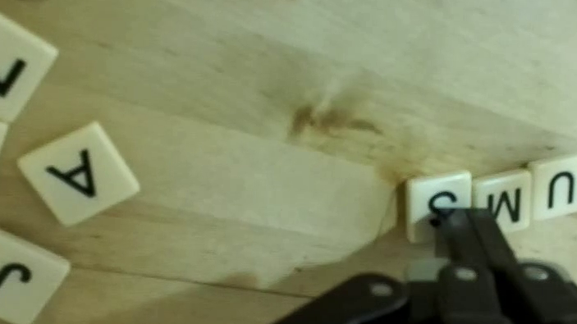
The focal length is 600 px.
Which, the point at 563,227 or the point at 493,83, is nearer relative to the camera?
the point at 493,83

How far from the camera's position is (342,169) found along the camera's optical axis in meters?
0.156

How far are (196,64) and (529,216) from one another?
0.103m

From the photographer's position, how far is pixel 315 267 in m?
0.164

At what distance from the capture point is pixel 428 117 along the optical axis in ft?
0.515

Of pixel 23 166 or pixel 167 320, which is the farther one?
pixel 167 320

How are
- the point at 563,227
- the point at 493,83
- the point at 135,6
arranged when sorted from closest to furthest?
the point at 135,6, the point at 493,83, the point at 563,227

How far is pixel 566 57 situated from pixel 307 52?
73 millimetres

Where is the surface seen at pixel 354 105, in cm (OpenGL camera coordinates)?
(1.7, 1.4, -15.1)

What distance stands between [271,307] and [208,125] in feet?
0.179

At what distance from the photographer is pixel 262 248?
159mm

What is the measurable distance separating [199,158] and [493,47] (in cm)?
8.1

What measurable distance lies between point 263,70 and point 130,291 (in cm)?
6.5

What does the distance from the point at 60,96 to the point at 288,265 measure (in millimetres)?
69

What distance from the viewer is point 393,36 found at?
0.147 m

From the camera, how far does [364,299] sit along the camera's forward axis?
0.114m

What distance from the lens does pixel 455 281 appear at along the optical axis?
12.0 cm

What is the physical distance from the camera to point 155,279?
15.5cm

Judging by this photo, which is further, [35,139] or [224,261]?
[224,261]

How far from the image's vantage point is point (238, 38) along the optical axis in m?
0.140

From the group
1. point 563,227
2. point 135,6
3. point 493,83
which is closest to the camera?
point 135,6

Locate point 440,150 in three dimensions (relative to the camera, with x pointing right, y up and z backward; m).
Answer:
(0.041, 0.003, -0.161)

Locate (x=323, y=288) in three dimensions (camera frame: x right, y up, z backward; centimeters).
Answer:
(1.0, -3.5, -16.7)
